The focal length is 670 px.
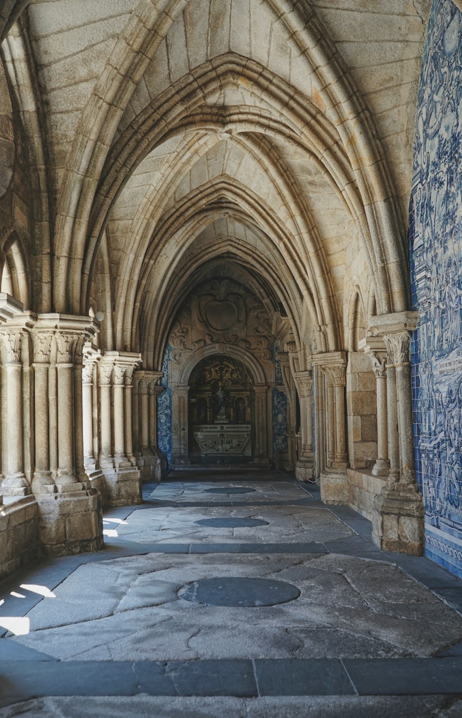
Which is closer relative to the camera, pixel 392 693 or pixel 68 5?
pixel 392 693

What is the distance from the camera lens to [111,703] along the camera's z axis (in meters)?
2.77

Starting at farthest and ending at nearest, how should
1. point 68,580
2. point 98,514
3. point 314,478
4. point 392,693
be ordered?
1. point 314,478
2. point 98,514
3. point 68,580
4. point 392,693

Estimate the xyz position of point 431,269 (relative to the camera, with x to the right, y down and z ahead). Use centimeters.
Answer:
(166, -74, 556)

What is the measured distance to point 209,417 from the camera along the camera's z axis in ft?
64.2

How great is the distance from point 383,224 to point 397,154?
2.11 ft

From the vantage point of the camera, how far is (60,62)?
5.53 m

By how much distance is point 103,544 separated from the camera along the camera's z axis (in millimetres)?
6185

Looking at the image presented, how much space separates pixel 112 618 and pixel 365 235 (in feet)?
13.8

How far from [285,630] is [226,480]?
31.5ft

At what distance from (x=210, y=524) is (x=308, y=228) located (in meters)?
4.36

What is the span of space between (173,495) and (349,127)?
6433 millimetres

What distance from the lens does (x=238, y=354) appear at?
17.6 metres

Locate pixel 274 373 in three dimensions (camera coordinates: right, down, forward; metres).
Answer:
(1.12, 0.37, 17.44)

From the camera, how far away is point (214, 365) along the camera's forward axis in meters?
19.5

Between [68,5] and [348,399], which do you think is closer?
[68,5]

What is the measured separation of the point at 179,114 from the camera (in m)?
6.90

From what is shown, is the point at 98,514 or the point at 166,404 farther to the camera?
the point at 166,404

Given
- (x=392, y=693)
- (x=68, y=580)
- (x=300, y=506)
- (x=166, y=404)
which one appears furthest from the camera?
(x=166, y=404)

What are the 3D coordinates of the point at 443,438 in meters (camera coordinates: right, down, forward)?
(1.67, 0.63, 5.30)

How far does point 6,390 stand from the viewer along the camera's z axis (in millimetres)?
5852

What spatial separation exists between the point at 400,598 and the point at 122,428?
6124 millimetres

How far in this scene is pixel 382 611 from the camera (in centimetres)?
406
